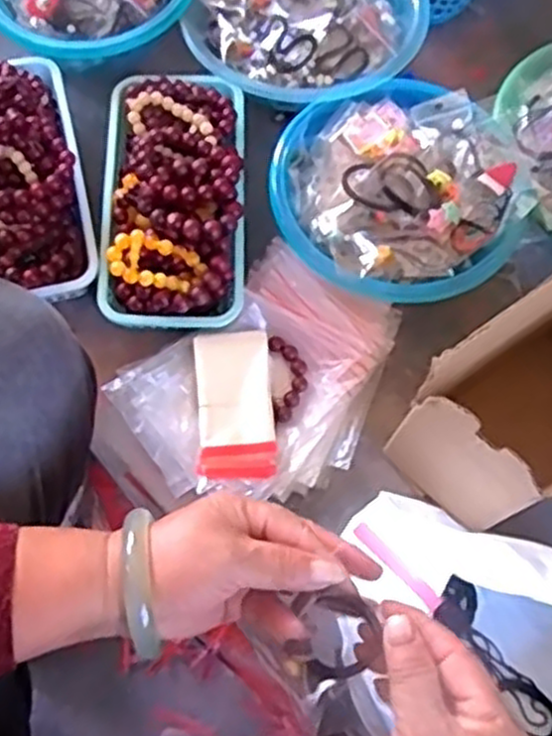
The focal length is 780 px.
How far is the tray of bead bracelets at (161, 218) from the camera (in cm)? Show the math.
Opposite edges: (174, 76), (169, 328)
Real size ~ 23.2 cm
Apparent size = sqrt((174 - 169)**2 + (328 - 76)**2) = 252 px
Depth = focal length * real size / apparent size = 780 * 23.2 / 252 = 71.8 cm
